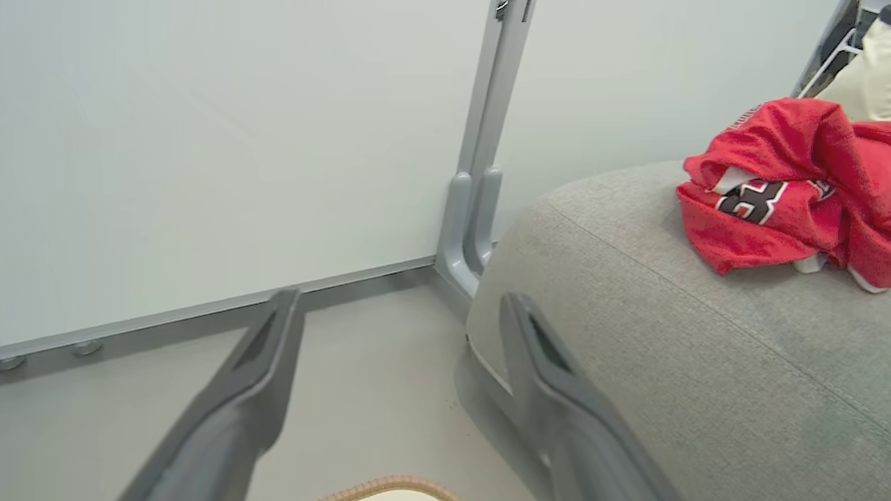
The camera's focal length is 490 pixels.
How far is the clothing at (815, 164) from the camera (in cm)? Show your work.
Real size ~ 13.1 cm
Opposite edges: (803, 260), (824, 100)
Apparent size = sqrt((824 - 803)**2 + (260 - 100)**2) = 161 px
Distance = focal length * real size / apparent size = 490 * 13.1 / 161 = 39.9 cm
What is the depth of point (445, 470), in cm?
65.3
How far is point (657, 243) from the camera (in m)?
0.47
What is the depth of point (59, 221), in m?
0.56
